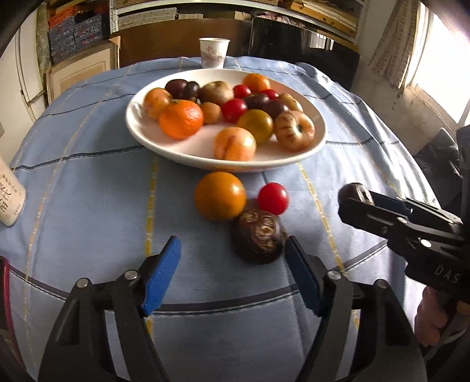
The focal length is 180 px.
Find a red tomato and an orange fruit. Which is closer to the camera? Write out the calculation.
Red tomato: at (273, 198), depth ≈ 14.0 cm
Orange fruit: at (181, 118), depth ≈ 16.1 cm
Compare the depths: 14.0 < 16.1
Closer: red tomato
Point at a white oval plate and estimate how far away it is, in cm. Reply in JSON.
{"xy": [191, 149], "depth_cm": 18.0}
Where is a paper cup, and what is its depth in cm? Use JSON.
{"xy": [214, 48], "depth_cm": 32.0}
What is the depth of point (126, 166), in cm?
16.9
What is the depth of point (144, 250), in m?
0.12
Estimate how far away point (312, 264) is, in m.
0.08
